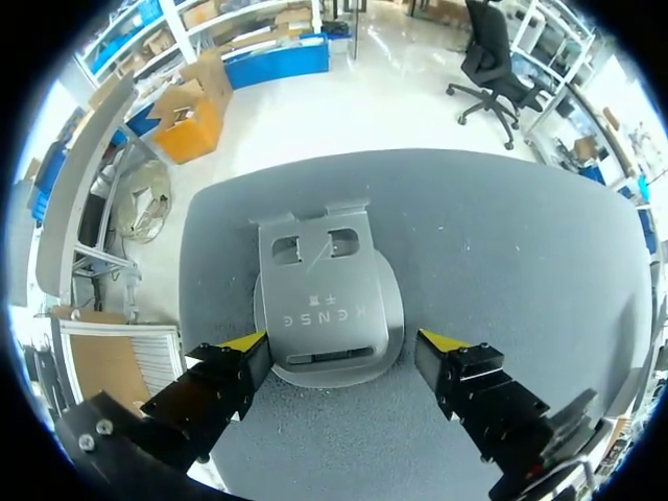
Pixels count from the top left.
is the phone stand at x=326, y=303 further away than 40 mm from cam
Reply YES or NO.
YES.
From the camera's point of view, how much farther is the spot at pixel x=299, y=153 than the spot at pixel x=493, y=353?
Approx. 985 mm.
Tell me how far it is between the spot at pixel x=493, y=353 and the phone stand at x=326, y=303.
Approx. 79 mm.
